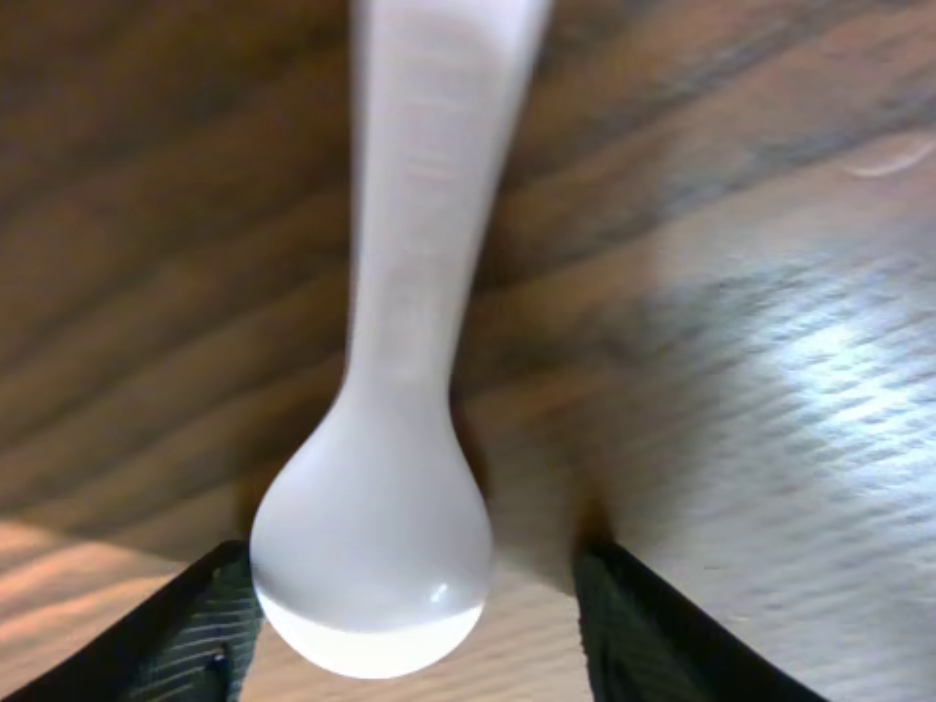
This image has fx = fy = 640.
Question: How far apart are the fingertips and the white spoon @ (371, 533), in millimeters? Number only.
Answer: 14

